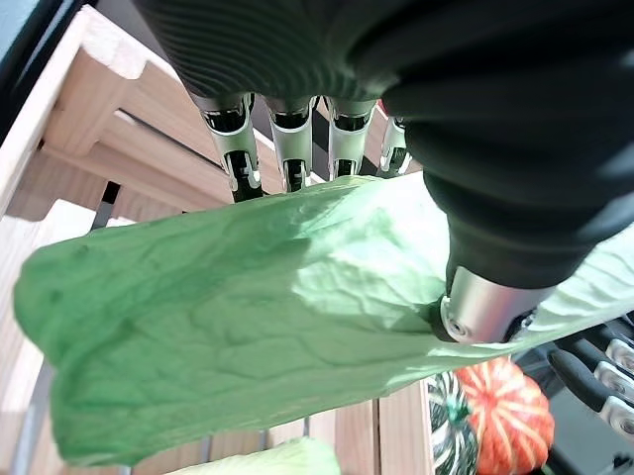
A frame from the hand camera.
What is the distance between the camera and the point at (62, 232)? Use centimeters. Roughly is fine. 29 centimeters
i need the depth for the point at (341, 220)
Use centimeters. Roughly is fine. 11 centimeters
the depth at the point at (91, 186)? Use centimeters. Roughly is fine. 31 centimeters
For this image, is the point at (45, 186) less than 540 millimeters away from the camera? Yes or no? Yes
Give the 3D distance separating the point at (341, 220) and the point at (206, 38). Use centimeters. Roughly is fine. 6 centimeters
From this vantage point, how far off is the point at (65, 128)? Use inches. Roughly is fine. 10 inches
